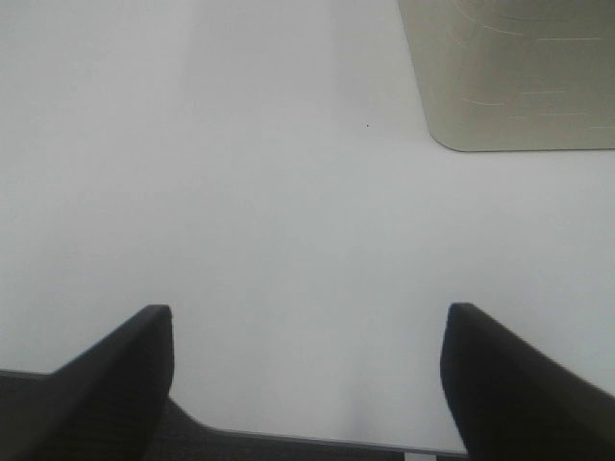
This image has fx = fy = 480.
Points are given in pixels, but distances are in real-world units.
Between the spot at pixel [135, 377] and the spot at pixel [505, 372], how far is it?
71 mm
Between the spot at pixel [536, 378] and the spot at pixel [86, 376], how far is it?
77 mm
Between the spot at pixel [458, 368] and the spot at pixel [88, 422], how far is it?
77 mm
Tell me the distance from the viewpoint to the spot at pixel [526, 158].
405 mm
Is the spot at pixel [86, 376] less than 140 mm out from the lens? Write 1 for yes and 0 for no.
1
